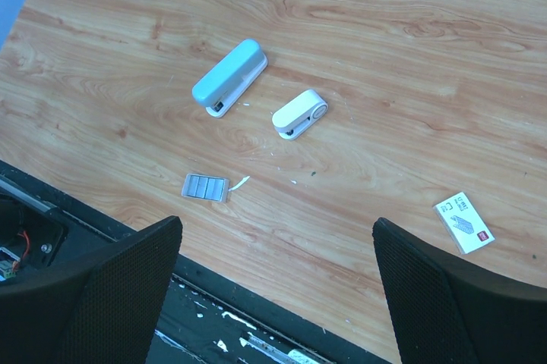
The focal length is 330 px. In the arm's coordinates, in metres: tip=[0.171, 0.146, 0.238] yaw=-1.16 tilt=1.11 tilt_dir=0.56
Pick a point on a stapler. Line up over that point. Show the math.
Stapler: at (219, 89)
Where the gripper would land: (340, 242)
Gap right in the picture ≈ -0.136 m
Gap up in the picture ≈ 0.181 m
Picture right, in the arm's axes = (cos(yaw), sin(yaw)) = (cos(-1.16), sin(-1.16)) = (0.399, -0.917)
Picture up, in the arm's axes = (-sin(yaw), cos(yaw)) = (0.917, 0.399)
Move = gap right × picture right + gap up × picture up = -0.136 × (0.399, -0.917) + 0.181 × (0.917, 0.399) = (0.112, 0.197) m
Goal = tip + move = (0.171, 0.146) + (0.112, 0.197) = (0.283, 0.343) m
Distance to move = √(0.112² + 0.197²) = 0.227 m
Lined up before moving (within 0.02 m)? 0.227 ≥ 0.02, so no
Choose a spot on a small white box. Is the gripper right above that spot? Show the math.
Small white box: at (463, 221)
Where the gripper would land: (340, 242)
Gap right in the picture ≈ 0.122 m
Gap up in the picture ≈ 0.018 m
Picture right, in the arm's axes = (cos(yaw), sin(yaw)) = (cos(-1.16), sin(-1.16)) = (0.399, -0.917)
Picture up, in the arm's axes = (-sin(yaw), cos(yaw)) = (0.917, 0.399)
Move = gap right × picture right + gap up × picture up = 0.122 × (0.399, -0.917) + 0.018 × (0.917, 0.399) = (0.065, -0.105) m
Goal = tip + move = (0.171, 0.146) + (0.065, -0.105) = (0.236, 0.041) m
Distance to move = √(0.065² + (-0.105)²) = 0.123 m
Lined up (within 0.02 m)? 0.123 ≥ 0.02, so no
